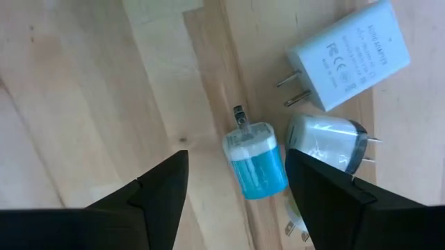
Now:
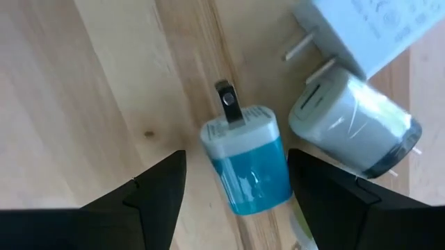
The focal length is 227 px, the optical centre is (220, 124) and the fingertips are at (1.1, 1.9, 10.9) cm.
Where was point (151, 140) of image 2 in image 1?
[184, 144]
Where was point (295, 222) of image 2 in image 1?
[289, 206]
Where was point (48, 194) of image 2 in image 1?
[101, 180]
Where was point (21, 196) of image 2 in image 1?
[81, 181]
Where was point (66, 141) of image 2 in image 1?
[120, 142]
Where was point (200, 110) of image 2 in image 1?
[221, 123]
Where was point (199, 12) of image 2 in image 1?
[224, 55]
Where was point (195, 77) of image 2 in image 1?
[219, 99]
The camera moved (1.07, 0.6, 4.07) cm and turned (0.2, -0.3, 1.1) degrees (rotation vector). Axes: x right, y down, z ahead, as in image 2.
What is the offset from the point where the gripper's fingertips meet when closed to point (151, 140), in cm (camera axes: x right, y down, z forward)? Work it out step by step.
Match in image 1: (184, 144)
Lens distortion: small
With the camera's turn undone = (184, 144) rotated by (-0.2, 0.3, -1.1) degrees = (186, 145)
Shift in x = 186 - 151 = 35 px
Pixels from centre = 186 - 220 = -34 px
Depth = (focal length * move right - pixels from centre * move ahead) / shift = (227 * 1.07 - (-34) * 4.07) / 35 = (242.89 - (-138.38)) / 35 = 381.27 / 35 = 10.9 cm
Right of the camera = (x - centre x) * depth / focal length = (151 - 220) * 10.9 / 227 = -3.3 cm
Down from the camera = (y - centre y) * depth / focal length = (140 - 124) * 10.9 / 227 = 0.8 cm
Offset = (right, down, depth) - fingertips = (-3.3, 0.8, 10.9) - (1.1, 1.9, 10.9) = (-4.4, -1.1, 0.0) cm
Would closing now pinch that exact spot? maybe
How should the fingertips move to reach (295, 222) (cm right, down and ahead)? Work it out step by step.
Match in image 1: (289, 206)
Lens distortion: small
With the camera's turn undone = (289, 206) rotated by (-0.2, 0.3, -1.1) degrees = (292, 206)
Shift in y = 206 - 222 = -16 px
Pixels from centre = 206 - 124 = 82 px
Depth = (focal length * move down - pixels from centre * move ahead) / shift = (227 * 0.6 - 82 * 4.07) / (-16) = (136.2 - 333.74) / (-16) = -197.54 / (-16) = 12.3 cm
Right of the camera = (x - centre x) * depth / focal length = (295 - 220) * 12.3 / 227 = 4.1 cm
Down from the camera = (y - centre y) * depth / focal length = (222 - 124) * 12.3 / 227 = 5.3 cm
Offset = (right, down, depth) - fingertips = (4.1, 5.3, 12.3) - (1.1, 1.9, 10.9) = (3.0, 3.4, 1.4) cm
Would closing now pinch that exact spot? no
